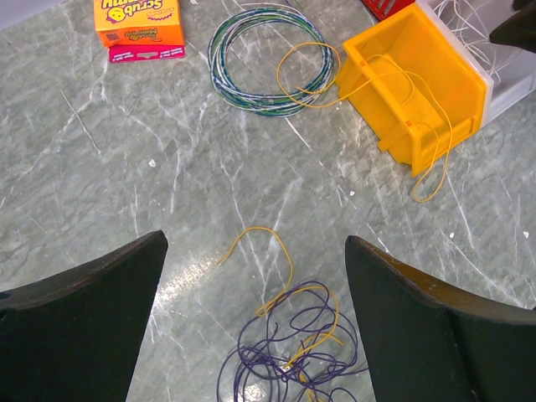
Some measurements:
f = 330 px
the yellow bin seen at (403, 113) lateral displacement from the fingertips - 6.2 inches right
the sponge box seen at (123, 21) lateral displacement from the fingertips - 7.1 inches left
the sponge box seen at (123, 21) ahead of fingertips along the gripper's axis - 13.9 inches
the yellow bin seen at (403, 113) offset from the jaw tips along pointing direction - 9.3 inches
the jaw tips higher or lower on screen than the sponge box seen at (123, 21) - lower
